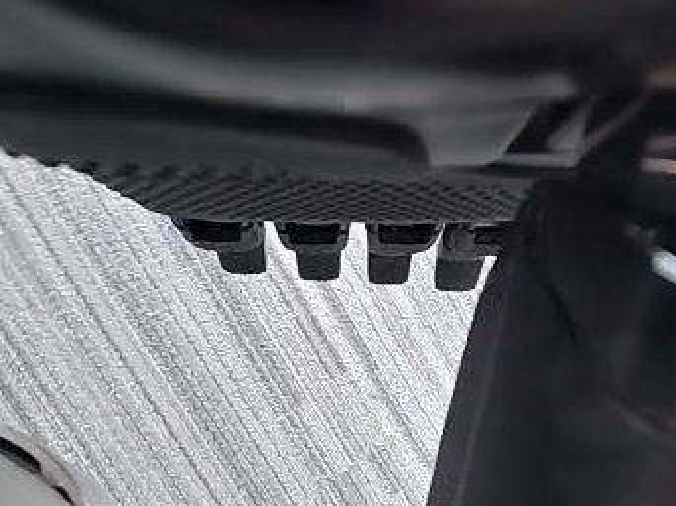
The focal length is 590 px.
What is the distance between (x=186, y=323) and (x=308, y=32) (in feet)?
2.018

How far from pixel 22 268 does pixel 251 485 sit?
1.029 ft

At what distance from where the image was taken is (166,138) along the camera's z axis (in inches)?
2.32

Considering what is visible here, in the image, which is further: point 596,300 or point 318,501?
point 318,501

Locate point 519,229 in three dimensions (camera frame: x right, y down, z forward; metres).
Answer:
(0.019, -0.002, 0.061)

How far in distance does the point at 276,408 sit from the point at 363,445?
0.117 m

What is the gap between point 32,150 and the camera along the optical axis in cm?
6.7

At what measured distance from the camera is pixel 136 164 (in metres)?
0.069

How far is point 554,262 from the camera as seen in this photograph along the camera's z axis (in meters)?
0.055

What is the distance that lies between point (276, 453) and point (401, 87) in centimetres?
63.6

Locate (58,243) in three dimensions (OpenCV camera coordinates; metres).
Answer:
(-0.275, -0.007, 0.605)

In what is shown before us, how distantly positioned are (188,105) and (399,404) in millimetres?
690

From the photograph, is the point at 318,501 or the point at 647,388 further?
the point at 318,501

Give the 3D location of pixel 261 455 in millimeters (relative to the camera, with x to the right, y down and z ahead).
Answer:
(-86, 224, 630)

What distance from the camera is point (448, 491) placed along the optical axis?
0.065 m

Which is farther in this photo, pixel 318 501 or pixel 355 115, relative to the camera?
pixel 318 501

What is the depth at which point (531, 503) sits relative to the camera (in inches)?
2.14

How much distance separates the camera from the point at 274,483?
0.627 meters

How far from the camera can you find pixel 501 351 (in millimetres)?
59

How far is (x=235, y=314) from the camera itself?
66.0 centimetres
